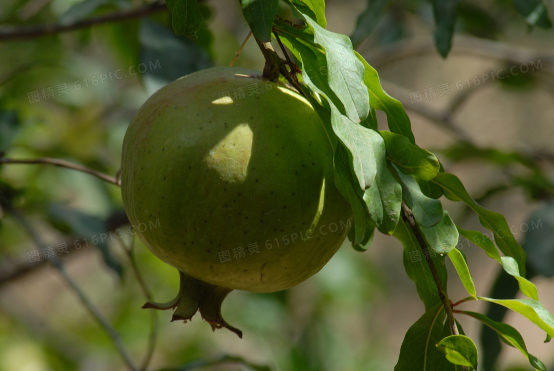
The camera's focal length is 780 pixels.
**What is the length of the fruit stem at (x=270, y=60) at its widest or tallest, whichever is longer (centimetres)? Digits only.**
1.7

**How far apart are the thin twig at (x=432, y=266) and the fruit stem at (x=270, y=60) in real space, point to point (centimetres)? Digits only.**
9.4

**What's the length of the vector from the sunlit leaf at (x=485, y=218) to the green leaf at (x=343, y=70) (centimetres)? Digits only.**
8.3

**How long would the sunlit leaf at (x=485, y=218) be if I held it up to a ruler (centimetres)? Digits only.**
4.9

**need width of the fruit stem at (x=270, y=60)
(Unit: centimetres) Digits only.**
0.6

**Hey, how wide's the green pomegranate at (x=231, y=187) (centimetres)? Digits only.**
8.0

**In this picture, how far from the camera is the fruit stem at (x=270, y=60) (centimetres)? Digits only.**
28.5

